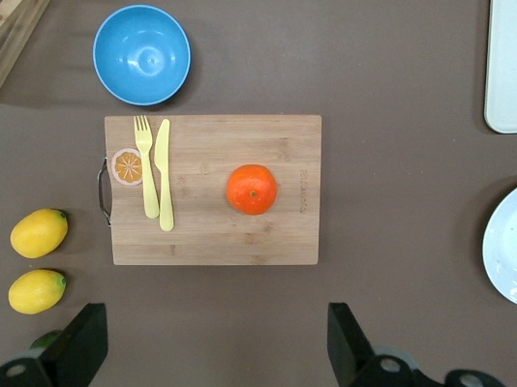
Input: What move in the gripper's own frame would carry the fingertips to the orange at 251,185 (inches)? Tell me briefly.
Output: It's 0.9 inches right, 0.4 inches up and 14.2 inches forward.
